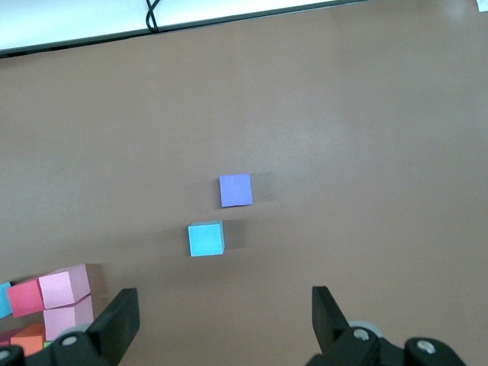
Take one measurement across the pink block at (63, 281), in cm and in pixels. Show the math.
True size ≈ 6.9 cm
Edge pixels: (61, 269), (69, 304)
Size in pixels = √((69 - 61)² + (304 - 269)²) = 36 px
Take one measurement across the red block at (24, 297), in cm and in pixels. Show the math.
True size ≈ 6.0 cm
Edge pixels: (21, 283), (29, 313)
Size in pixels = √((29 - 21)² + (313 - 283)²) = 31 px
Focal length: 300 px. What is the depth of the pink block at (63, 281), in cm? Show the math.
Depth = focal length × true size / size in pixels = 300 × 6.9 / 36 = 57.5 cm
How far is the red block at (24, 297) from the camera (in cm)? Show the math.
Depth = focal length × true size / size in pixels = 300 × 6.0 / 31 = 58.1 cm
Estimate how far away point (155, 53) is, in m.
0.62
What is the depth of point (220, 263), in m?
0.62
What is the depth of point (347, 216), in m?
0.62
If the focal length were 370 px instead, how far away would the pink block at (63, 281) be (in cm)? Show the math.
Depth = focal length × true size / size in pixels = 370 × 6.9 / 36 = 70.9 cm
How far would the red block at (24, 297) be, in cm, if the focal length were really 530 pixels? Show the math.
Depth = focal length × true size / size in pixels = 530 × 6.0 / 31 = 102.6 cm
